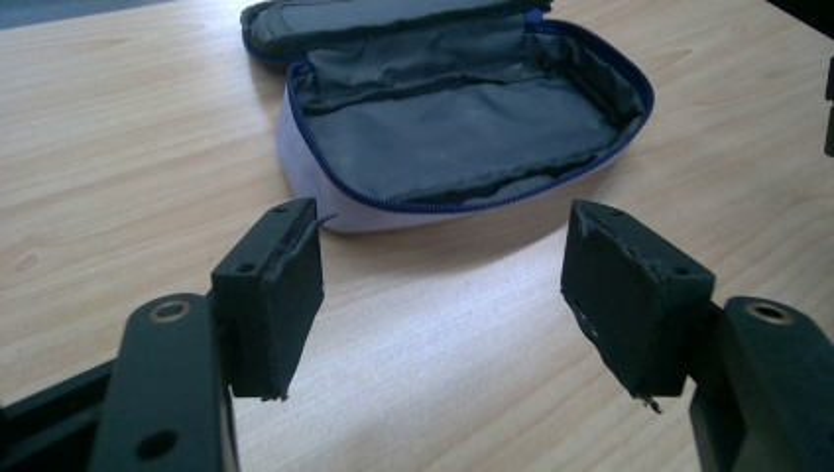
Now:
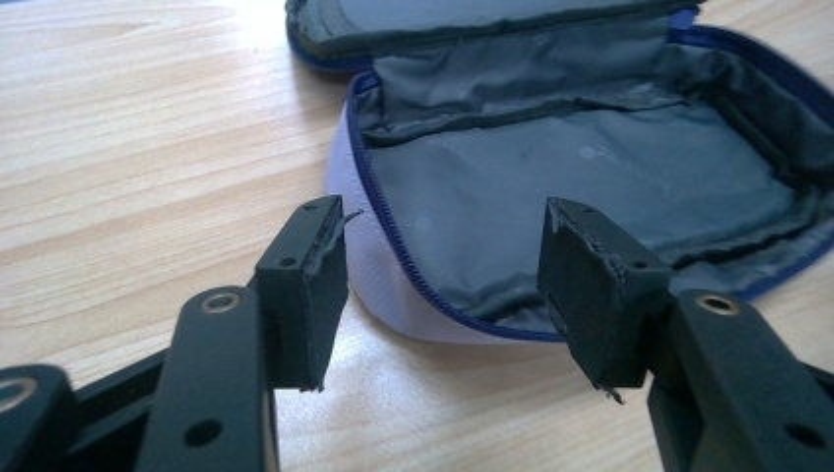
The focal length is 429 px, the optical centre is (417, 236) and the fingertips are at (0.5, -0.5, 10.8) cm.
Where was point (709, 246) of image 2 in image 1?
[550, 165]
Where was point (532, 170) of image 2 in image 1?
[431, 126]
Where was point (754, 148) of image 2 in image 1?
[592, 104]
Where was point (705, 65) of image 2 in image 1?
[555, 48]
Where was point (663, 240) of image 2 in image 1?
[519, 164]
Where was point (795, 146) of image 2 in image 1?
[615, 99]
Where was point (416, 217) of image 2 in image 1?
[343, 157]
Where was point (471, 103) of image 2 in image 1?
[383, 82]
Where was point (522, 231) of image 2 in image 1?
[423, 164]
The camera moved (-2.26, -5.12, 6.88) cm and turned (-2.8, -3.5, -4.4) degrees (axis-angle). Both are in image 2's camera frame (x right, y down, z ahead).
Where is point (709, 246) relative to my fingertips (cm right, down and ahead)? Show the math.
Match in image 1: (550, 165)
Lens distortion: small
Corrected for the turn = (550, 165) rotated by (2.8, 3.5, 4.4) degrees = (587, 153)
Disparity in x = 587 − 709 = -122 px
Pixels from centre = 587 − 417 = 170 px
Depth = (focal length × move right − pixels from centre × move ahead) ÷ disparity = (429 × (-2.26) − 170 × 6.88) ÷ (-122) = (-969.54 − 1169.6) ÷ (-122) = -2139.14 ÷ (-122) = 17.5 cm
Right of the camera = (x − centre x) × depth ÷ focal length = (709 − 417) × 17.5 ÷ 429 = 11.9 cm
Down from the camera = (y − centre y) × depth ÷ focal length = (246 − 236) × 17.5 ÷ 429 = 0.4 cm
From the fingertips = (right, down, depth) − fingertips = (11.9, 0.4, 17.5) − (0.5, -0.5, 10.8) = (11.4, 0.9, 6.7) cm
Would closing now pinch that exact spot? no
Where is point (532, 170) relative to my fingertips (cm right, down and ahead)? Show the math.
Match in image 1: (431, 126)
Lens distortion: small
Corrected for the turn = (431, 126) rotated by (2.8, 3.5, 4.4) degrees = (467, 105)
Disparity in x = 467 − 532 = -65 px
Pixels from centre = 467 − 417 = 50 px
Depth = (focal length × move right − pixels from centre × move ahead) ÷ disparity = (429 × (-2.26) − 50 × 6.88) ÷ (-65) = (-969.54 − 344) ÷ (-65) = -1313.54 ÷ (-65) = 20.2 cm
Right of the camera = (x − centre x) × depth ÷ focal length = (532 − 417) × 20.2 ÷ 429 = 5.4 cm
Down from the camera = (y − centre y) × depth ÷ focal length = (170 − 236) × 20.2 ÷ 429 = -3.1 cm
From the fingertips = (right, down, depth) − fingertips = (5.4, -3.1, 20.2) − (0.5, -0.5, 10.8) = (4.9, -2.6, 9.4) cm
Would closing now pinch that exact spot? no
